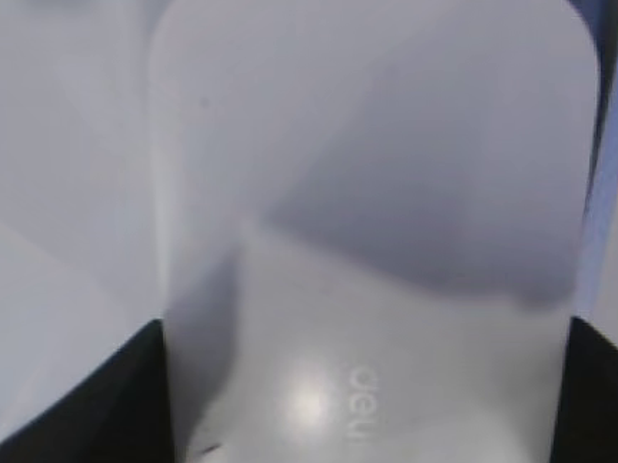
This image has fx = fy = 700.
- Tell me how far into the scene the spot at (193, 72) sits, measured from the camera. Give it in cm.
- About 9.5 cm
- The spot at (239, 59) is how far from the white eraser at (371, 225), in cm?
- About 2.9 cm
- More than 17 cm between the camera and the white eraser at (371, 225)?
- No
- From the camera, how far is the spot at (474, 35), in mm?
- About 91 mm
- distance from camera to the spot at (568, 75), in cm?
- About 9.2 cm
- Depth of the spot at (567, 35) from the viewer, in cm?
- About 9.1 cm
